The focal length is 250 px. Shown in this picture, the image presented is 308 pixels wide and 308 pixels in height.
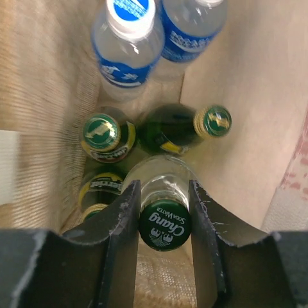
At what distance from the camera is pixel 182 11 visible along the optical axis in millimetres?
201

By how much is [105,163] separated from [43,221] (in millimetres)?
112

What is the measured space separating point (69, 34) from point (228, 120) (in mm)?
159

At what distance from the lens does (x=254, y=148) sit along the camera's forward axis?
0.635 feet

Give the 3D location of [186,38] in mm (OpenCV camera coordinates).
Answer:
(29, -101, 218)

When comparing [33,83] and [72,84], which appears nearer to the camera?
[33,83]

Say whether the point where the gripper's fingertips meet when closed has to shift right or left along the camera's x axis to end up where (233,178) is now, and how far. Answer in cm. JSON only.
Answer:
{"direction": "right", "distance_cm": 5.8}

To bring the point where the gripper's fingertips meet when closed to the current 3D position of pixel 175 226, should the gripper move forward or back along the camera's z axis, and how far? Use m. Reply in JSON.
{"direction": "back", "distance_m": 0.068}

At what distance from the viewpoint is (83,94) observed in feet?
1.013

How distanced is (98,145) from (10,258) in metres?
0.154

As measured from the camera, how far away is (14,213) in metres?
0.139

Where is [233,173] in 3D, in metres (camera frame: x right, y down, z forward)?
(0.066, 0.016, 0.204)

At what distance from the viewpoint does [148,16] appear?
6.43 inches

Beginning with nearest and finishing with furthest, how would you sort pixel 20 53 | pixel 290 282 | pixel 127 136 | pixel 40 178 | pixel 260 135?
pixel 290 282 < pixel 20 53 < pixel 40 178 < pixel 260 135 < pixel 127 136

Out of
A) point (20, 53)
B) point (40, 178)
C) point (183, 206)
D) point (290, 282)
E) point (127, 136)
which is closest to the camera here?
point (290, 282)

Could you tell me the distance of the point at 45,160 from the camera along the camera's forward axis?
0.179 m

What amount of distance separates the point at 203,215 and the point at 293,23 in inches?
6.93

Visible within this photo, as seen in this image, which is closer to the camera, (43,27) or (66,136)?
(43,27)

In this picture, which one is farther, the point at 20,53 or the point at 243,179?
the point at 243,179

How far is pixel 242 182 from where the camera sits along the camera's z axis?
7.49 inches

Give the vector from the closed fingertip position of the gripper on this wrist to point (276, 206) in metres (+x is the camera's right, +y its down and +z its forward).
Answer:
(0.072, 0.015, 0.006)

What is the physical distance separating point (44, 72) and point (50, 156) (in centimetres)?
6.1

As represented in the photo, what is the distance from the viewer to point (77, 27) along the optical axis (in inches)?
9.46

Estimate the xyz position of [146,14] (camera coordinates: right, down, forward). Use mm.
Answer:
(-5, -90, 163)

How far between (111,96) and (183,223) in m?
0.295

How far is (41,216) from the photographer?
173 mm

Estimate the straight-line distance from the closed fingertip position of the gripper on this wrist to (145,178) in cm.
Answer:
1.6
